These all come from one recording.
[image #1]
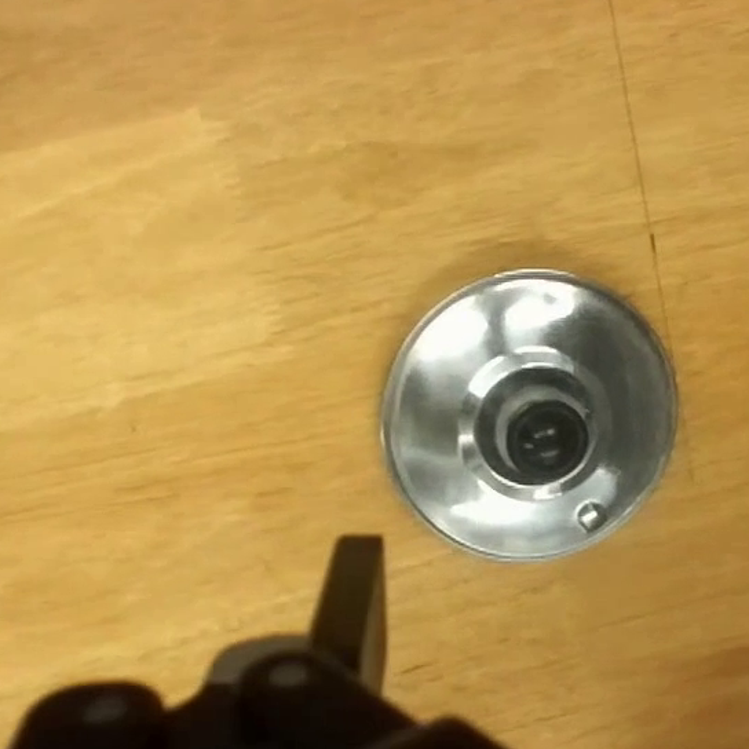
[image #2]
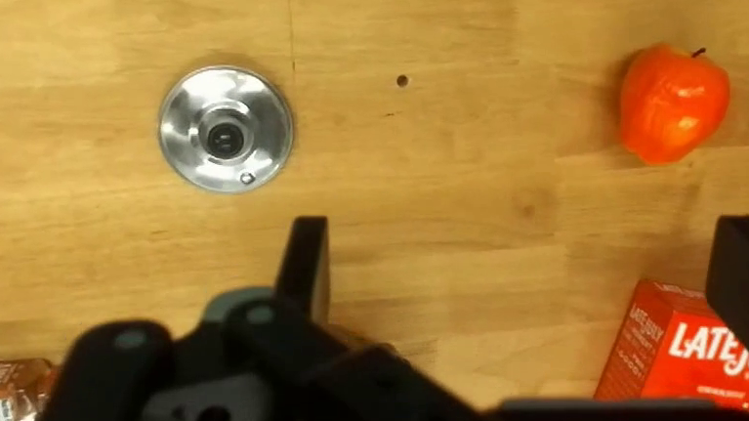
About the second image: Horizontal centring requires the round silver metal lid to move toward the right.
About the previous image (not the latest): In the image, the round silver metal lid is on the right.
